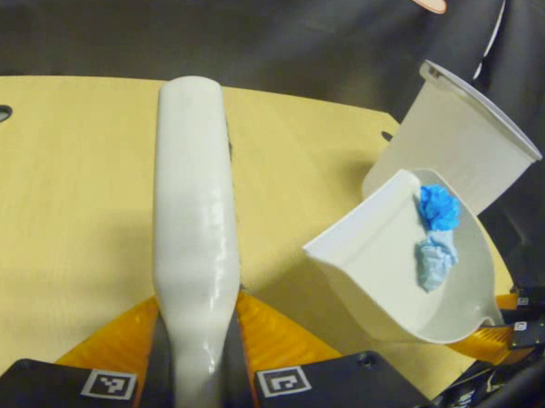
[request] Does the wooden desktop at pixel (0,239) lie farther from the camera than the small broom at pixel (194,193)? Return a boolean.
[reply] true
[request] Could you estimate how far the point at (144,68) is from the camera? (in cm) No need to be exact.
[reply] about 52 cm
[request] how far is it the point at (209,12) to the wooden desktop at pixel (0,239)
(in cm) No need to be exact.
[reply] about 58 cm
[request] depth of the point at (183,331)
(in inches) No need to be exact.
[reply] about 4 in
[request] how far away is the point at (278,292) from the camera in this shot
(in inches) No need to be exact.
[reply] about 14 in
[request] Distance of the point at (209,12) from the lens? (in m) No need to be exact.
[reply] about 0.46 m
